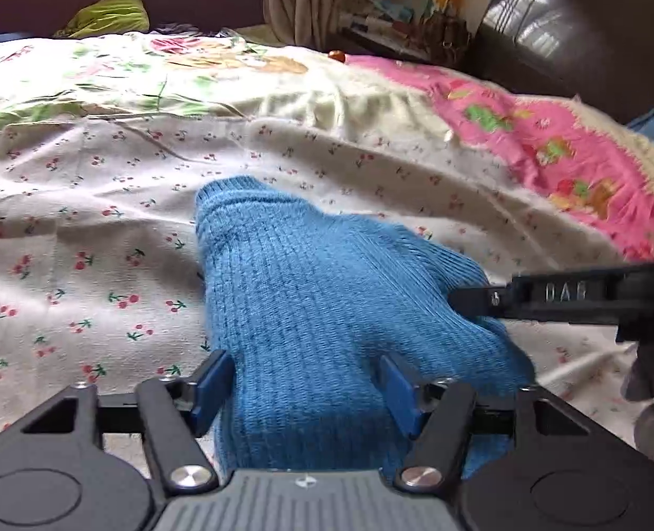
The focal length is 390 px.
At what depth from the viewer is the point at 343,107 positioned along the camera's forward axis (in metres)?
0.51

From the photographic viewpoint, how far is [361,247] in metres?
0.24

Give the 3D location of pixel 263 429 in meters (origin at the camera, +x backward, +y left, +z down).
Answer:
(-0.131, 0.022, 0.059)

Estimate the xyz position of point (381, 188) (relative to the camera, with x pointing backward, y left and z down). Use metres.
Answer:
(-0.385, -0.054, -0.076)

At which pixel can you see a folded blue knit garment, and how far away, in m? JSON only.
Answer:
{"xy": [328, 303], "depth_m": 0.183}

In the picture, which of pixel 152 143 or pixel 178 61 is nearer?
pixel 152 143

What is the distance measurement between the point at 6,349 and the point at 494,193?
448mm

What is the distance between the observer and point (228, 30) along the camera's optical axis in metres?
1.53

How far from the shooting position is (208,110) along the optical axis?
1.371 ft

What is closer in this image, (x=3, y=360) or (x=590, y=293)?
(x=590, y=293)

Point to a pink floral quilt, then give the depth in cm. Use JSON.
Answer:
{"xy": [566, 155], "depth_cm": 58.5}

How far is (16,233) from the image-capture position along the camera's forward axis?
0.21 m

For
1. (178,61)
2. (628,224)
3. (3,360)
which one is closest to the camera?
(3,360)

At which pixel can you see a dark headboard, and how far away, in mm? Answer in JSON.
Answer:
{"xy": [592, 39], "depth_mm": 786}

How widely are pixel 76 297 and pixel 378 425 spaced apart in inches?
7.30

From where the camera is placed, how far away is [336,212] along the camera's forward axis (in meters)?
0.34

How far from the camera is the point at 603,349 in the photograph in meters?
0.27

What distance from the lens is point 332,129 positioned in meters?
0.46

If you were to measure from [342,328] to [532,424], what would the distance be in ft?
0.34

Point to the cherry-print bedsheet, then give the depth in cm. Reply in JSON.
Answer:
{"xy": [38, 271], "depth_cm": 20.2}

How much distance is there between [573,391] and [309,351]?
0.21m
